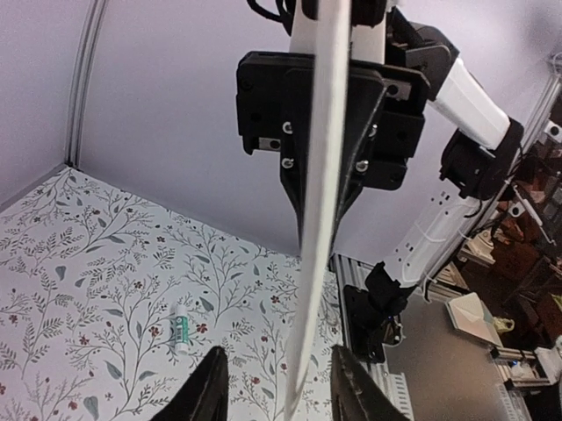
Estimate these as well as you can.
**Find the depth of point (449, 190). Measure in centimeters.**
40.3

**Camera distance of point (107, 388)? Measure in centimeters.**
28.4

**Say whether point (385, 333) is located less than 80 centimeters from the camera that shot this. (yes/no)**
Yes

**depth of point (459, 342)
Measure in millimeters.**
623

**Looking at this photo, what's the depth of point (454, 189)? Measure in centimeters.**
39.5

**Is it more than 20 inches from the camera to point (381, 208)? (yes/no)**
Yes

